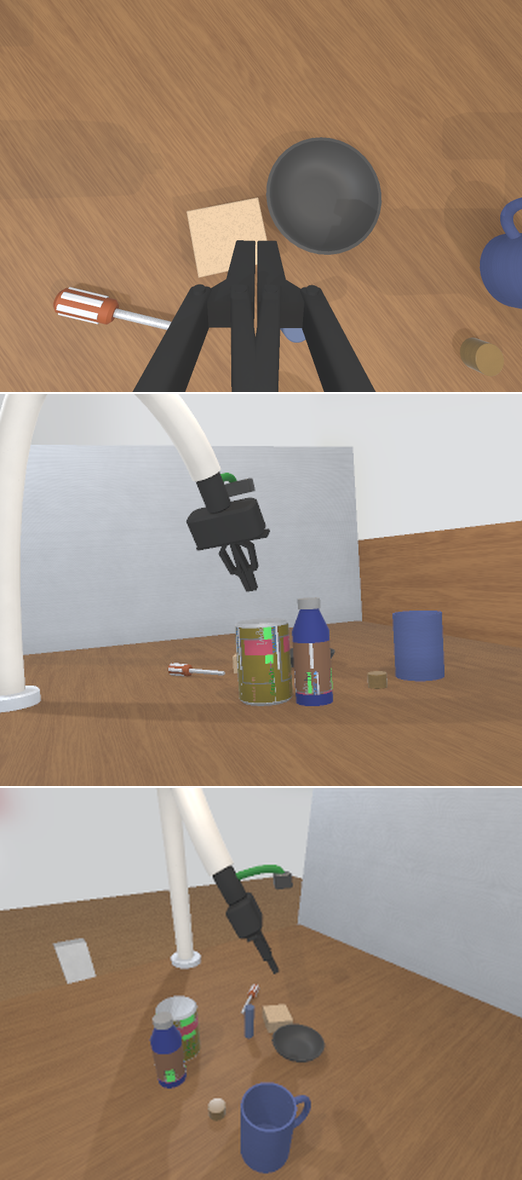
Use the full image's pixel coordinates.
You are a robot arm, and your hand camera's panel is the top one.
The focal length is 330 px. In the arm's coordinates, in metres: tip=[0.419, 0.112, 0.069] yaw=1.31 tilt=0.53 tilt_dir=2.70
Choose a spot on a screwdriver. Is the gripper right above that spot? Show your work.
Screwdriver: at (98, 309)
Spot straight below the gripper: (241, 250)
Gap right in the image ≈ -0.114 m
Gap up in the image ≈ -0.047 m
Image right, in the arm's axes = (cos(yaw), sin(yaw)) = (cos(1.31), sin(1.31)) = (0.258, 0.966)
Image up, in the arm's axes = (-sin(yaw), cos(yaw)) = (-0.966, 0.258)
Move = gap right * image right + gap up * image up = -0.114 * (0.258, 0.966) + (-0.047) * (-0.966, 0.258) = (0.016, -0.122) m
New position = tip + move = (0.419, 0.112) + (0.016, -0.122) = (0.435, -0.010) m
Distance to move = sqrt(0.016^2 + (-0.122)^2) = 0.123 m
Lined up (within 0.02 m)? 0.123 >= 0.02, so no
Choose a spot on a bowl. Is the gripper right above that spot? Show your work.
Bowl: at (323, 196)
Spot straight below the gripper: (241, 250)
Gap right in the image ≈ 0.079 m
Gap up in the image ≈ 0.052 m
Image right, in the arm's axes = (cos(yaw), sin(yaw)) = (cos(1.31), sin(1.31)) = (0.258, 0.966)
Image up, in the arm's axes = (-sin(yaw), cos(yaw)) = (-0.966, 0.258)
Move = gap right * image right + gap up * image up = 0.079 * (0.258, 0.966) + 0.052 * (-0.966, 0.258) = (-0.030, 0.090) m
New position = tip + move = (0.419, 0.112) + (-0.030, 0.090) = (0.389, 0.202) m
Distance to move = sqrt((-0.030)^2 + 0.090^2) = 0.095 m
Lined up (within 0.02 m)? 0.095 >= 0.02, so no
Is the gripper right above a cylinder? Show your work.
Cylinder: at (481, 357)
Spot straight below the gripper: (241, 250)
Gap right in the image ≈ 0.217 m
Gap up in the image ≈ -0.093 m
Image right, in the arm's axes = (cos(yaw), sin(yaw)) = (cos(1.31), sin(1.31)) = (0.258, 0.966)
Image up, in the arm's axes = (-sin(yaw), cos(yaw)) = (-0.966, 0.258)
Move = gap right * image right + gap up * image up = 0.217 * (0.258, 0.966) + (-0.093) * (-0.966, 0.258) = (0.146, 0.186) m
New position = tip + move = (0.419, 0.112) + (0.146, 0.186) = (0.565, 0.298) m
Distance to move = sqrt(0.146^2 + 0.186^2) = 0.236 m
Lined up (within 0.02 m)? 0.236 >= 0.02, so no
